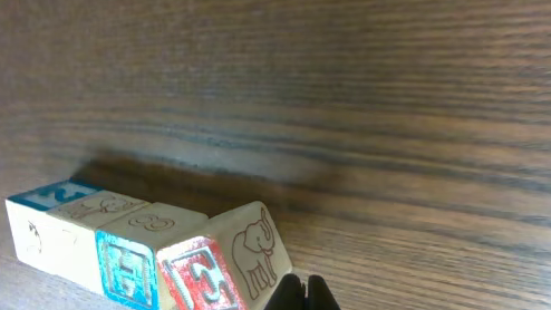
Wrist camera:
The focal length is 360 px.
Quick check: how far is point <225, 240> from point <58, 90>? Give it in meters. 0.132 meters
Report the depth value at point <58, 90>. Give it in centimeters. 18.9 centimeters
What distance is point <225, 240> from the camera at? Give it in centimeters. 11.6 centimeters
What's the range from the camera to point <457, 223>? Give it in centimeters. 10.8 centimeters
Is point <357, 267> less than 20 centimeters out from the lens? yes
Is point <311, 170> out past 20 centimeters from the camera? no
